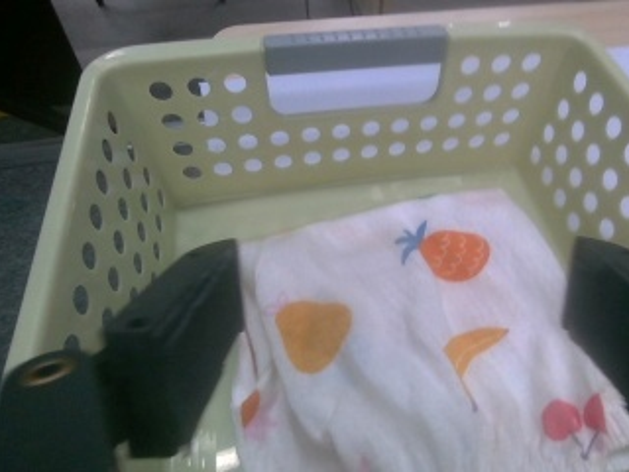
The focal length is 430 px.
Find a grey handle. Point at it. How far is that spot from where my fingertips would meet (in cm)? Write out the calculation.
Where the fingertips would meet: pixel (398, 264), depth ~ 11.4 cm
Grey handle: pixel (354, 50), depth ~ 17.7 cm
Ahead = object depth - fingertip depth = 17.7 - 11.4 = 6.3 cm
Right of the fingertips ~ -1.3 cm
Down from the fingertips ~ -8.5 cm
Straight-line distance = sqrt(ahead**2 + right**2 + down**2) = sqrt(6.3**2 + (-1.3)**2 + (-8.5)**2) = 10.7 cm
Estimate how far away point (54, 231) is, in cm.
11.7
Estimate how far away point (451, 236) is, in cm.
19.7
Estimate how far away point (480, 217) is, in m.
0.201
